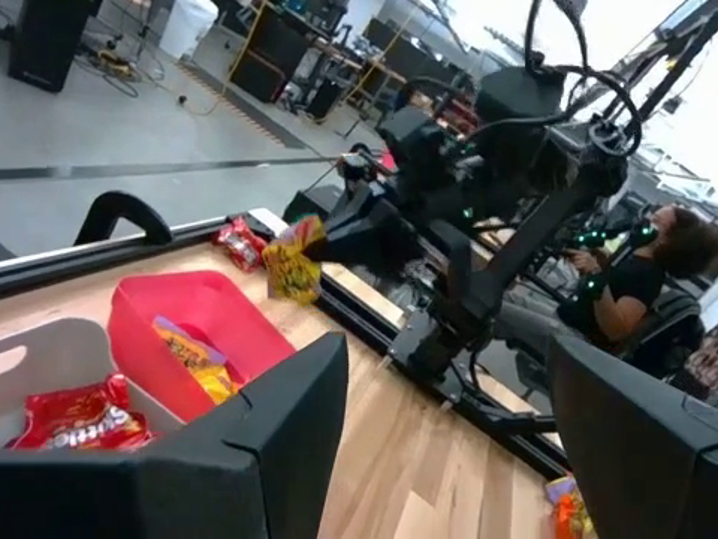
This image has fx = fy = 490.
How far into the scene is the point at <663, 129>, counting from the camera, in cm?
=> About 428.1 cm
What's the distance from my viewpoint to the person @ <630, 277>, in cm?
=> About 175.2 cm
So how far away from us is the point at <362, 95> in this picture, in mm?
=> About 5335 mm
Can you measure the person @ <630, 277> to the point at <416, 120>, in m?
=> About 1.713 m
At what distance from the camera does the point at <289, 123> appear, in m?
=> About 5.280 m
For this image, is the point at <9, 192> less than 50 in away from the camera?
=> No
